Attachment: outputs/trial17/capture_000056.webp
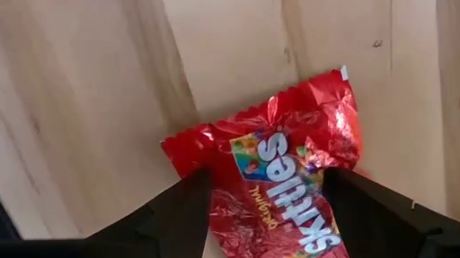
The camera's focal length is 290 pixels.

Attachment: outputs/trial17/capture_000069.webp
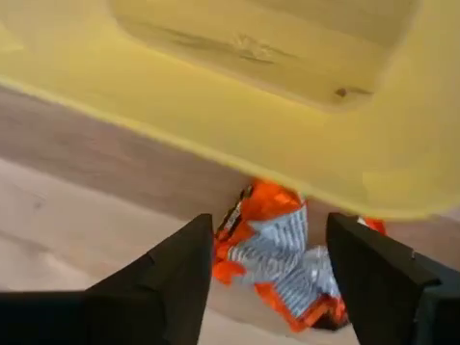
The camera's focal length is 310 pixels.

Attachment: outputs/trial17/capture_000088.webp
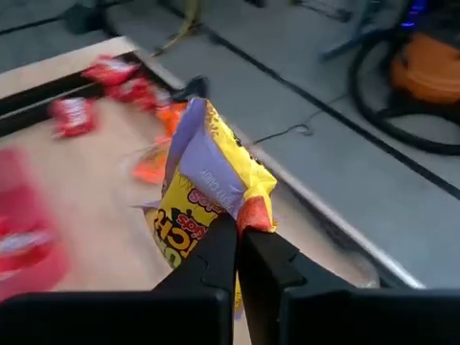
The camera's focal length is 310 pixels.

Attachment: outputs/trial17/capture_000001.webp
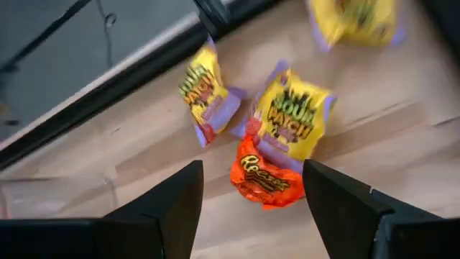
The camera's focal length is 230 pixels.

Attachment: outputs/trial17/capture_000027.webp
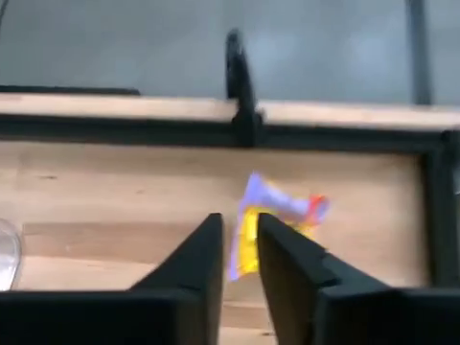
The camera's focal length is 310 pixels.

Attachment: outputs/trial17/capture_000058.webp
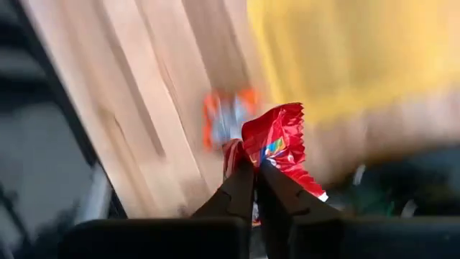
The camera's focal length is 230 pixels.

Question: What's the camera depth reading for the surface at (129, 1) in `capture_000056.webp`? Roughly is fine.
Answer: About 4 inches from the camera.

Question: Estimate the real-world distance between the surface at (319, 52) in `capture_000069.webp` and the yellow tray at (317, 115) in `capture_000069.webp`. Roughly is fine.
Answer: About 1 inch, straight-line.

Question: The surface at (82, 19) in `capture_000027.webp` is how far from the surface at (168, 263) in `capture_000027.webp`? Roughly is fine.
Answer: The distance is about 52 inches.

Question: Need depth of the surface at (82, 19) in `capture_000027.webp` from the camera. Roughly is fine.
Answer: I'd estimate 44 inches.

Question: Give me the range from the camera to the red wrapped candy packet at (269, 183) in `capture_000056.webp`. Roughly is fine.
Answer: About 4 inches from the camera.

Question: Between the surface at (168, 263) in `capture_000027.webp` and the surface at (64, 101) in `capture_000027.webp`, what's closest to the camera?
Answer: Going with the surface at (168, 263) in `capture_000027.webp`.

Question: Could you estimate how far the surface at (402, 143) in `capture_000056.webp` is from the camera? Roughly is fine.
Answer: About 4 inches from the camera.

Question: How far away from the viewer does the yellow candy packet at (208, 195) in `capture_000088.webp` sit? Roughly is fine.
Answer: That's 4 inches.

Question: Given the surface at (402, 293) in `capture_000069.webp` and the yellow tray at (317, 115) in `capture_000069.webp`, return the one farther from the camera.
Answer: It's the yellow tray at (317, 115) in `capture_000069.webp`.

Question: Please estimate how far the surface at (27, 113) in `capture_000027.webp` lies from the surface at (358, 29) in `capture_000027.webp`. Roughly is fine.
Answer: My estimate is 45 inches.

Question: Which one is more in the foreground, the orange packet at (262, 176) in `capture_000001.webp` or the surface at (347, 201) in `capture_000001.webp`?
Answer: The surface at (347, 201) in `capture_000001.webp` is closer to the camera.

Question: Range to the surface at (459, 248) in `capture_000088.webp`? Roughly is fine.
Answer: Close to 58 inches.

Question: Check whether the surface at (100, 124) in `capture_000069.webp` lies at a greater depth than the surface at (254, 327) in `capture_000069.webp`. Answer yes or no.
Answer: no

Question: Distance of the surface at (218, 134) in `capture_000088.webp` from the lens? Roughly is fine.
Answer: That's 4 inches.

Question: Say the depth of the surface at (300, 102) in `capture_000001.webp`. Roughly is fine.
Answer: It's 7 inches away.

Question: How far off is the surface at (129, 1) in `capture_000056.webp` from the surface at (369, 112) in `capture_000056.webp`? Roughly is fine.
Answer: approx 3 inches

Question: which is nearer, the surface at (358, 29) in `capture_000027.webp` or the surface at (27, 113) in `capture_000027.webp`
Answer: the surface at (27, 113) in `capture_000027.webp`

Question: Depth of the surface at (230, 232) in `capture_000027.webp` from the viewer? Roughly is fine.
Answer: Depth: 10 inches.

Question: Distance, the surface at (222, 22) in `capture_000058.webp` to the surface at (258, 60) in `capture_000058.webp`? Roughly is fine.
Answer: Best guess: 2 inches.

